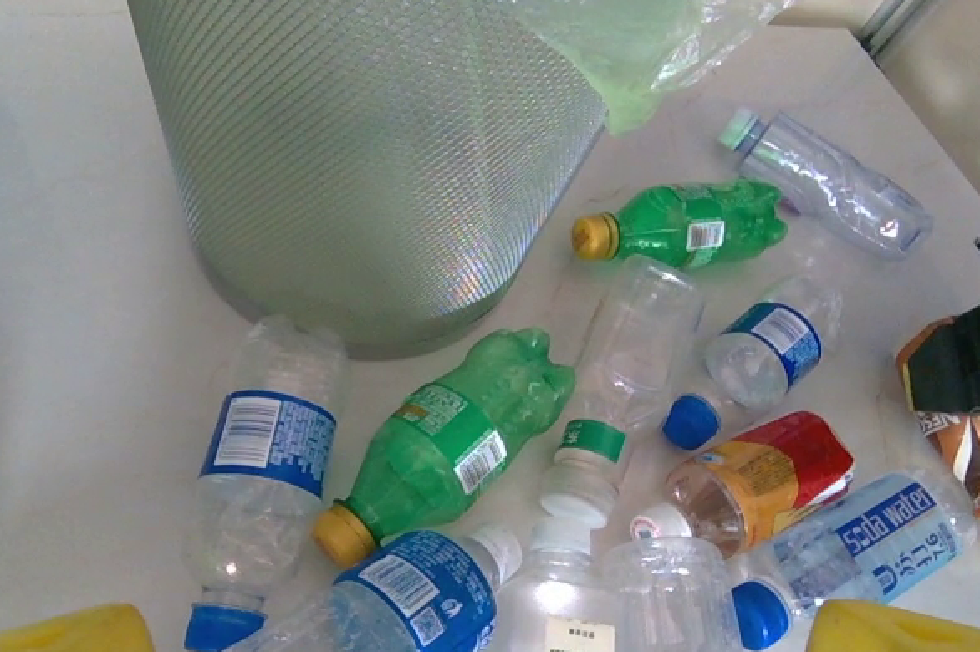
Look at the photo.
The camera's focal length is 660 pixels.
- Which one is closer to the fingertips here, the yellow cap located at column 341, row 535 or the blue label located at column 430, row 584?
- the blue label
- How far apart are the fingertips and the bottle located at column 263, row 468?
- 21.2 centimetres
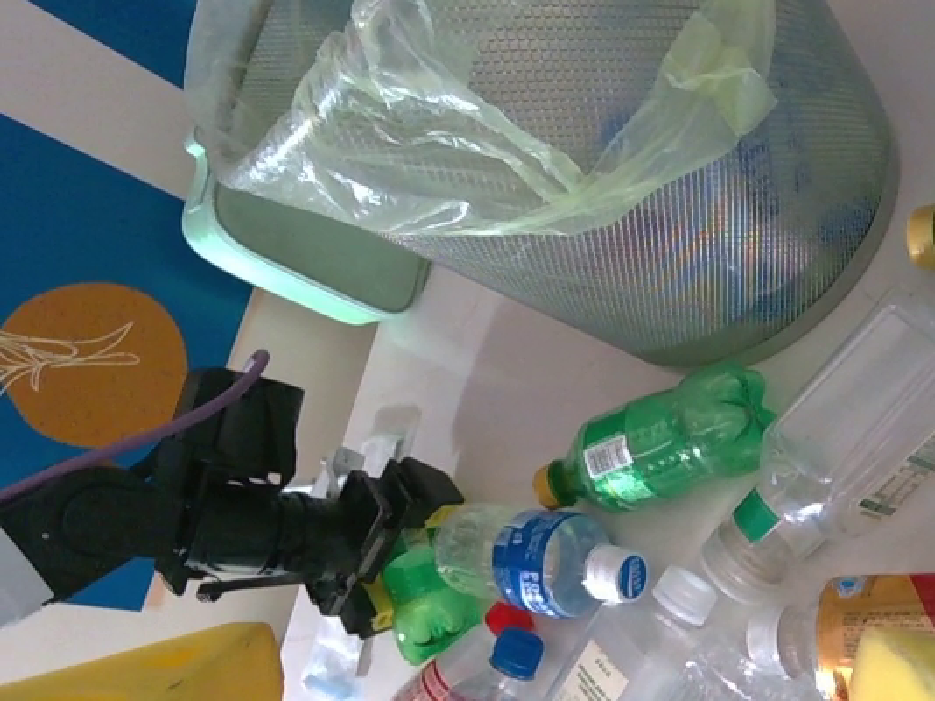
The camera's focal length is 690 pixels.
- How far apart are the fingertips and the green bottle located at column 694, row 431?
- 27.7 centimetres
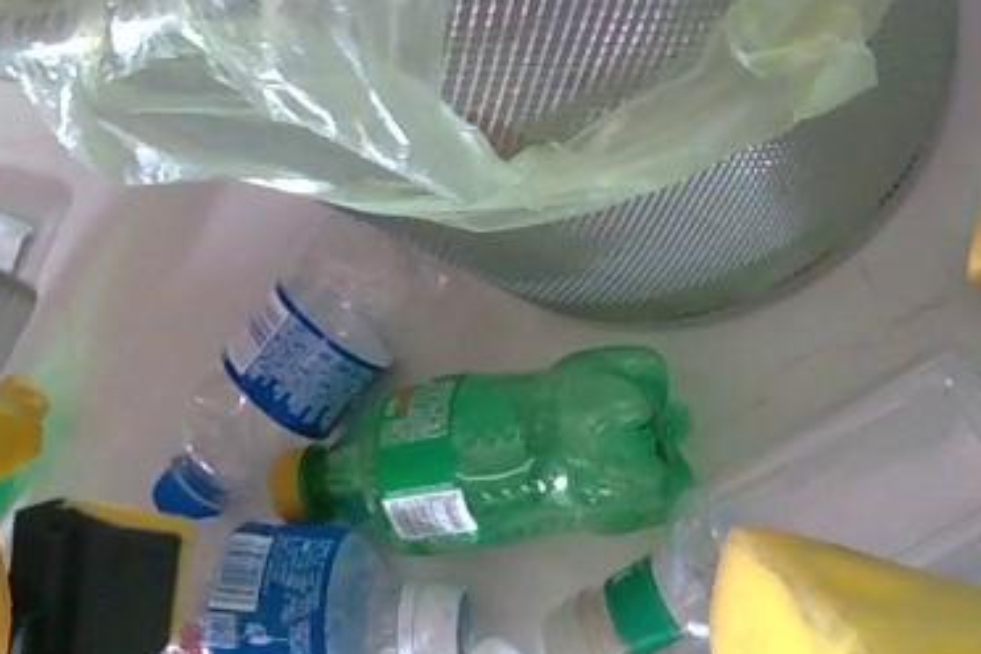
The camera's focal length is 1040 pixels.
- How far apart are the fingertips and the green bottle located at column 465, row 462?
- 26.5 centimetres
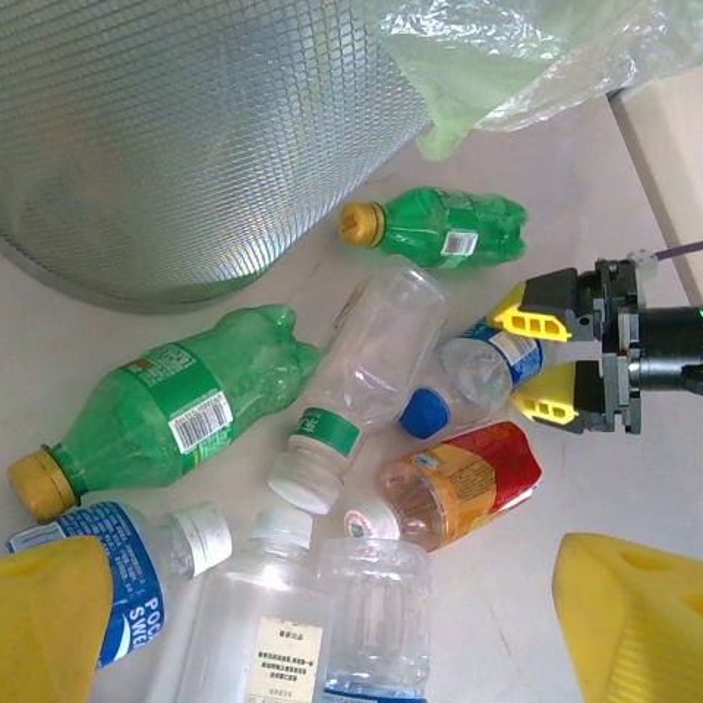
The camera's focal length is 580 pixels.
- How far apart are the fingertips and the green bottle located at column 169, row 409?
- 18.1 centimetres
